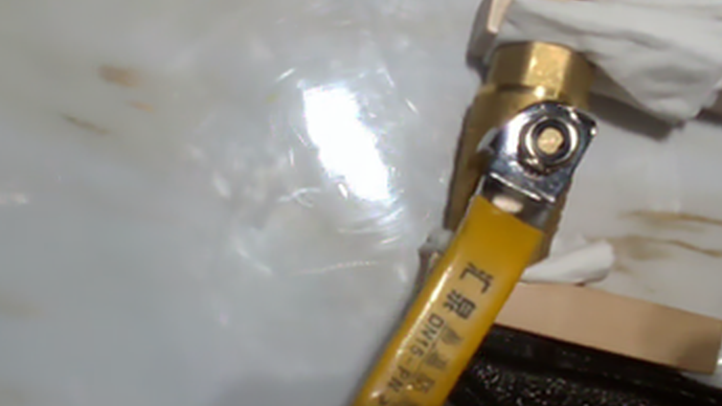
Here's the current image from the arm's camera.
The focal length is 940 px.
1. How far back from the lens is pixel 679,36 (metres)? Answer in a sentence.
It's roughly 0.245 m from the lens.
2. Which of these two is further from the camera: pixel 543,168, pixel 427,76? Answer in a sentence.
I think pixel 427,76.
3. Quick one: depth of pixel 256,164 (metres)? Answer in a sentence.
The depth is 0.270 m.
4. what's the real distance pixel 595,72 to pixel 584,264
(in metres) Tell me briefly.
About 0.051 m, straight-line.
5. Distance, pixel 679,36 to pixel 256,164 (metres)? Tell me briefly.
Approximately 0.114 m.
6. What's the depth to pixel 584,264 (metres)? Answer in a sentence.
Its depth is about 0.246 m.
